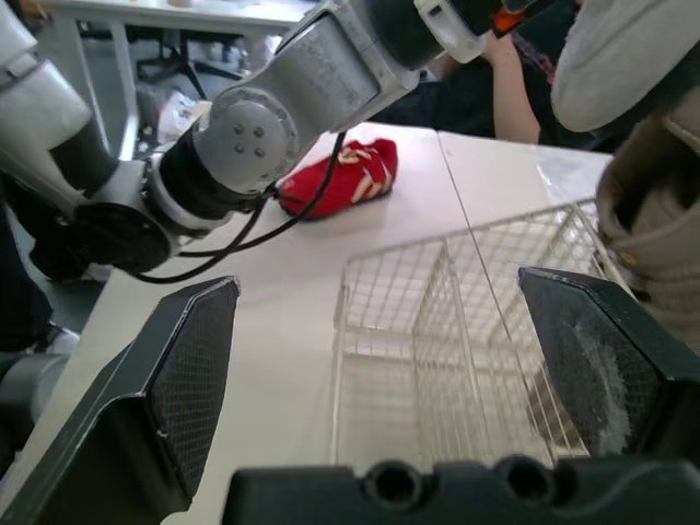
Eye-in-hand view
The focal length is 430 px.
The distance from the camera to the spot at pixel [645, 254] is 18.1 cm.
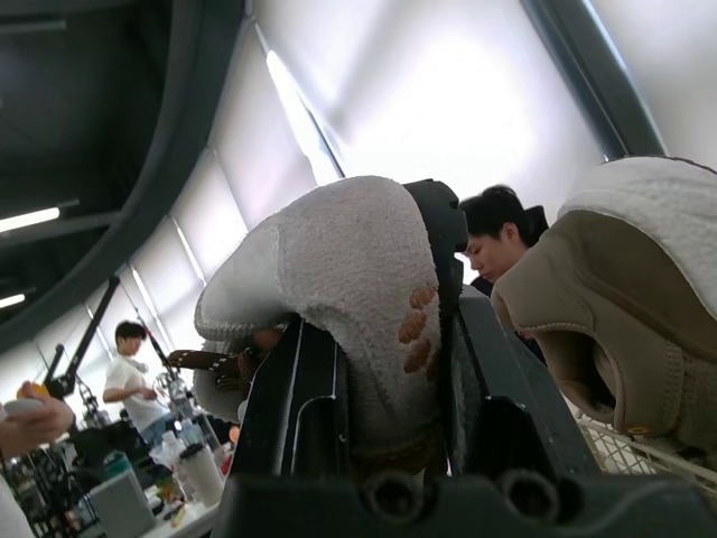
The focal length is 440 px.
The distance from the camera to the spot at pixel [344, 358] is 6.8 cm.
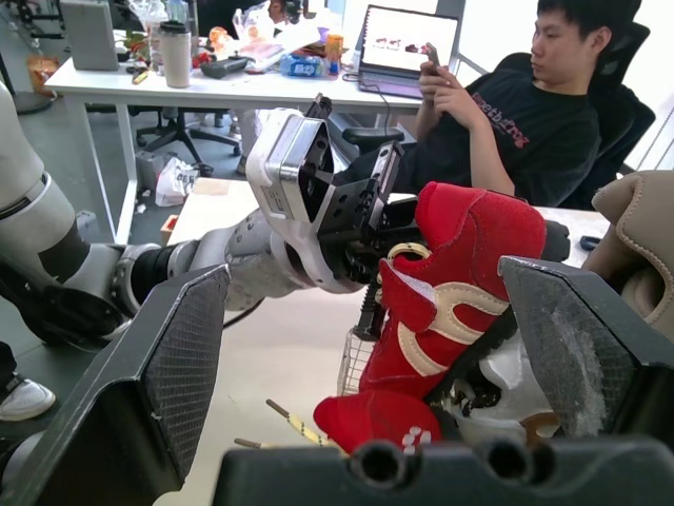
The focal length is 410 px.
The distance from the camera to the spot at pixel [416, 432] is 18.8 cm.
